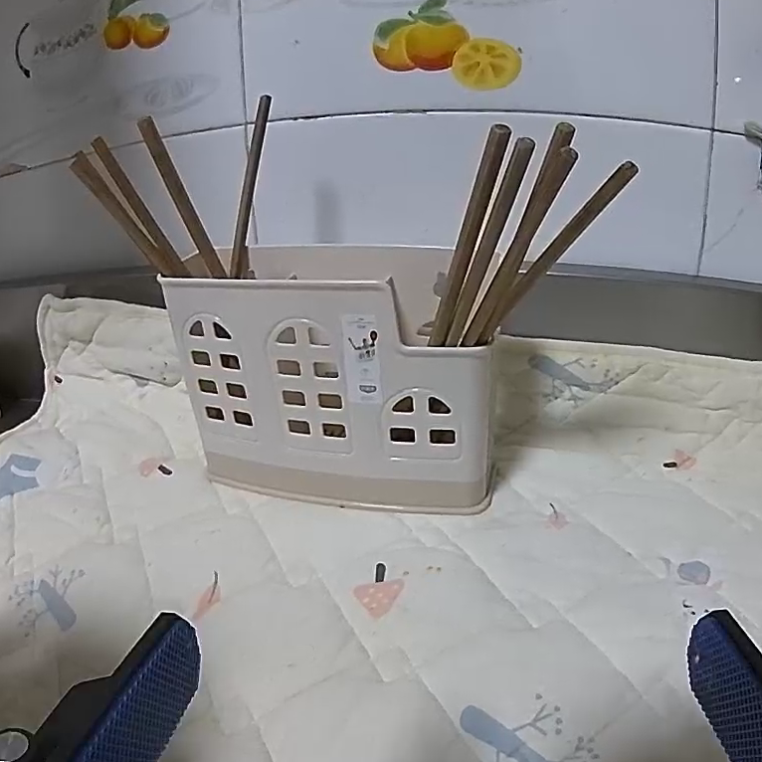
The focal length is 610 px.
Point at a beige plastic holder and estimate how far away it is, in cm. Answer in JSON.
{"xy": [321, 396], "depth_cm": 33.4}
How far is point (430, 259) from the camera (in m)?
0.342
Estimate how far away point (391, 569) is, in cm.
32.5
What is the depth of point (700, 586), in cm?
30.5
